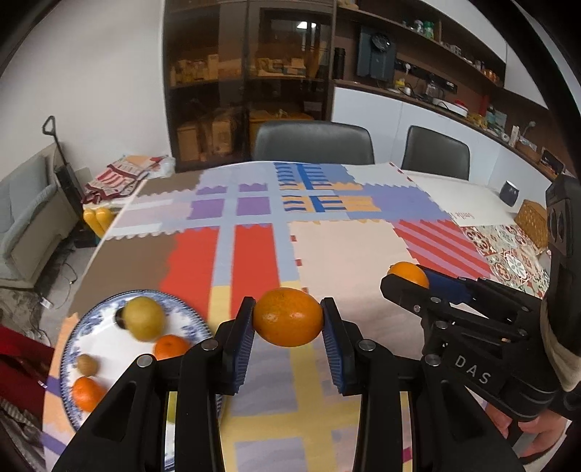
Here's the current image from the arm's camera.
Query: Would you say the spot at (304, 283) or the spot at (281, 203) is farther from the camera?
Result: The spot at (281, 203)
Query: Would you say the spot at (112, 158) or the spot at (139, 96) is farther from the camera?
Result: The spot at (112, 158)
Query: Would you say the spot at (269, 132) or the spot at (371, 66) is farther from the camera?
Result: The spot at (371, 66)
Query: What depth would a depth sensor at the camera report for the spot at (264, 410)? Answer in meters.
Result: 0.159 m
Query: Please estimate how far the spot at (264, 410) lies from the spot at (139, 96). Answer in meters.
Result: 1.649 m
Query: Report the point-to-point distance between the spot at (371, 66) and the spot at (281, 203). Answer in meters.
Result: 1.311 m
